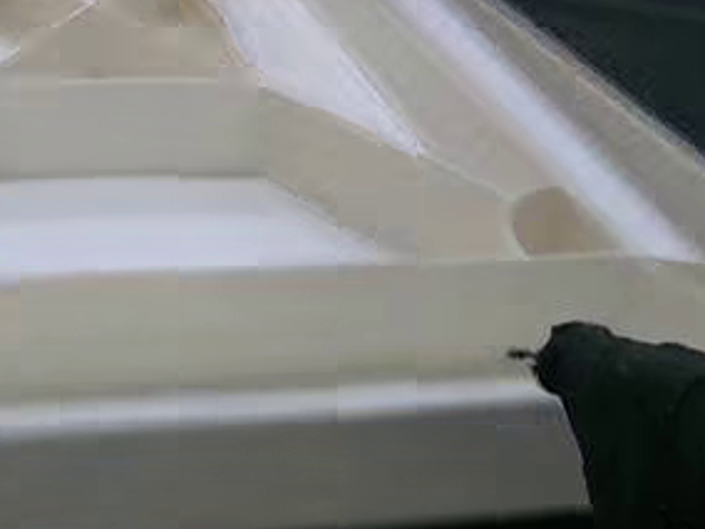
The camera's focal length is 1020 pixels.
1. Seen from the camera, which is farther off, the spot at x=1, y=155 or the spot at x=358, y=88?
The spot at x=358, y=88.
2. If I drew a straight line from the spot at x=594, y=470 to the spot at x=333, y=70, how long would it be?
24.1 centimeters.
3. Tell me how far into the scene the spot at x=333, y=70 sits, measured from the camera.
32.6 centimeters.
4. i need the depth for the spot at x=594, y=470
10.1 centimeters.
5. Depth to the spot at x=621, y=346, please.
9.9 centimeters.
